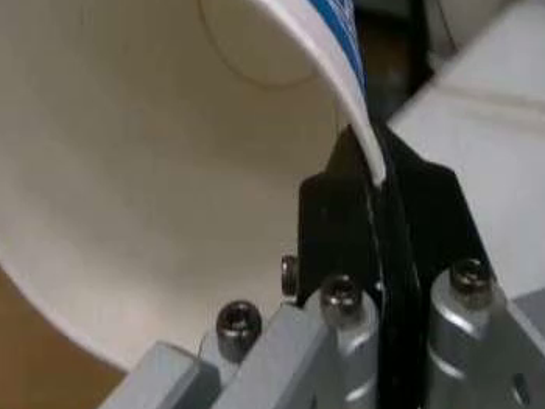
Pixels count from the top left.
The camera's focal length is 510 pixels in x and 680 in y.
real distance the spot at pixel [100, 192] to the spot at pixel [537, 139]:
30 centimeters.
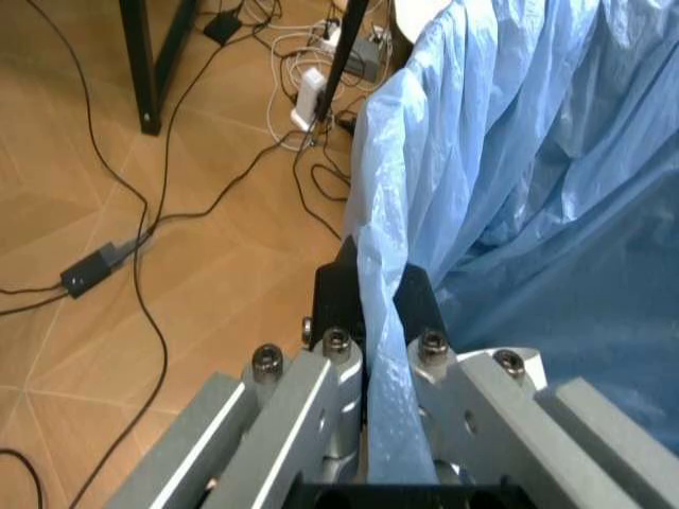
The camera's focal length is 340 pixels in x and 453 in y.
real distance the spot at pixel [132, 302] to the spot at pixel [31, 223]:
32 centimeters.
